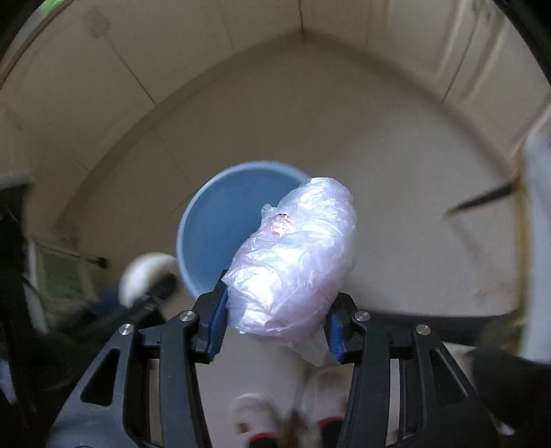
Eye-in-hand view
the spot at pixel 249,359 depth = 18 in
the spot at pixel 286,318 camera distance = 3 in
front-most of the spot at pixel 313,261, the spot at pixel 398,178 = the spot at pixel 313,261
